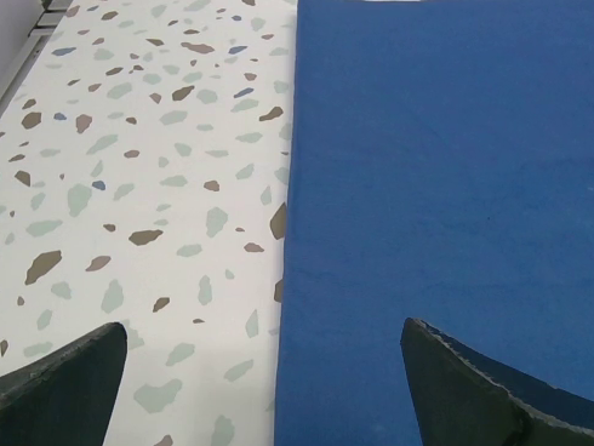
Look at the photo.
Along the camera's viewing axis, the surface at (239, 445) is 196 millimetres out.
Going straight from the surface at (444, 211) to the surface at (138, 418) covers 190 millimetres.
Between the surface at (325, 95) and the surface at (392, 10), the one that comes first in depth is the surface at (325, 95).
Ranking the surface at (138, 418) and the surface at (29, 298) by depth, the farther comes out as the surface at (29, 298).
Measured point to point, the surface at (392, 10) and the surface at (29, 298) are 343 millimetres apart.
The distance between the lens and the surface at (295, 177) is 289 millimetres.
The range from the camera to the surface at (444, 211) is 267 millimetres.
